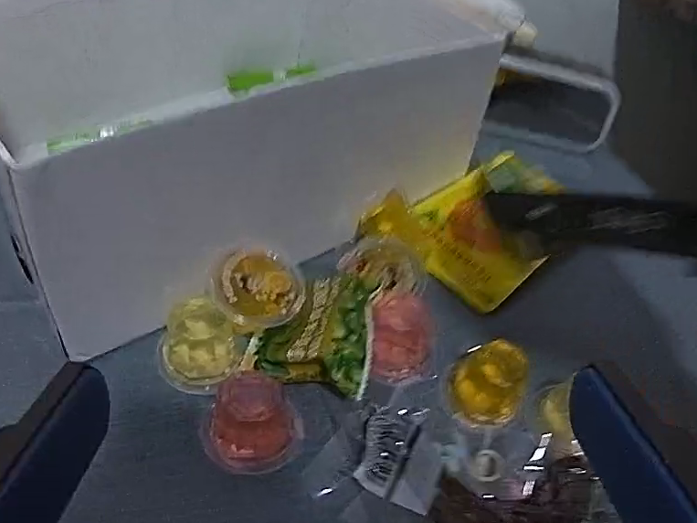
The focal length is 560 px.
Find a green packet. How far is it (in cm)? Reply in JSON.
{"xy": [325, 344], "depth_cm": 24.6}
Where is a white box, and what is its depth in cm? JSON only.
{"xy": [122, 224], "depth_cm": 22.0}
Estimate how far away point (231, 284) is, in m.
0.26
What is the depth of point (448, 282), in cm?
32.1
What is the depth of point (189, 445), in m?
0.23
